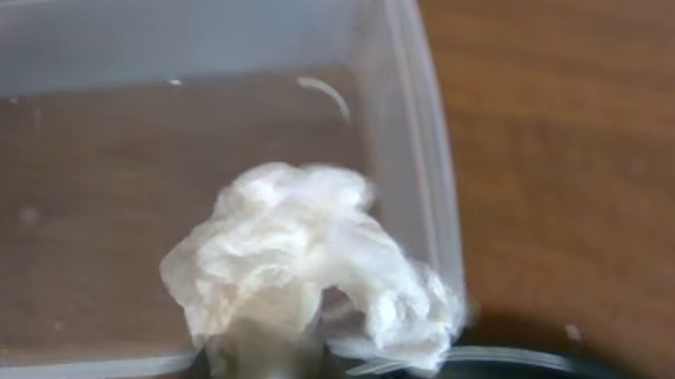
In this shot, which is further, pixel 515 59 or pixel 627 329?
pixel 515 59

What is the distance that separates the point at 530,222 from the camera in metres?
0.324

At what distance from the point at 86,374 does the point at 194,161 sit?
0.134 meters

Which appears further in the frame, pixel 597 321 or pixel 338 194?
pixel 597 321

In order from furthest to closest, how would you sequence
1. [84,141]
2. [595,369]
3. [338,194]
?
[84,141] → [595,369] → [338,194]

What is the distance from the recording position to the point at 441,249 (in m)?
0.213

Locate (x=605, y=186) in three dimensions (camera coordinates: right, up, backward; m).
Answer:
(0.153, 0.002, -0.334)

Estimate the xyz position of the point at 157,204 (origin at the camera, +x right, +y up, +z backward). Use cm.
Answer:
(-10.7, -0.9, -31.2)

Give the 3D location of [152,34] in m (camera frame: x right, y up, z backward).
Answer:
(-0.106, 0.089, -0.297)

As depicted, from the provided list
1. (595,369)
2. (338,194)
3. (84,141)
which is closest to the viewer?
(338,194)

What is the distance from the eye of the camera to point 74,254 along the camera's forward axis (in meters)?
0.301

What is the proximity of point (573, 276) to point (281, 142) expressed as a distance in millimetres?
180

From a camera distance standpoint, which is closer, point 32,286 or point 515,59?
point 32,286

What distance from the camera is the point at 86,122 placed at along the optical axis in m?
0.324

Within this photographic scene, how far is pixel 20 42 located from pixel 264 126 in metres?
0.148

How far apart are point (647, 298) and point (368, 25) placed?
0.212 meters

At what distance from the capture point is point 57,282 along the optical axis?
11.63 inches

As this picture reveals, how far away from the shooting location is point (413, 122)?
0.233 metres

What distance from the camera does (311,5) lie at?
0.946 feet

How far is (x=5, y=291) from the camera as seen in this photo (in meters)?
0.292

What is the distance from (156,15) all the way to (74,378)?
20.3cm

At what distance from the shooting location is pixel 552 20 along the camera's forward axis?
36.4 centimetres

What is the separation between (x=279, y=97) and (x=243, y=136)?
0.034 metres
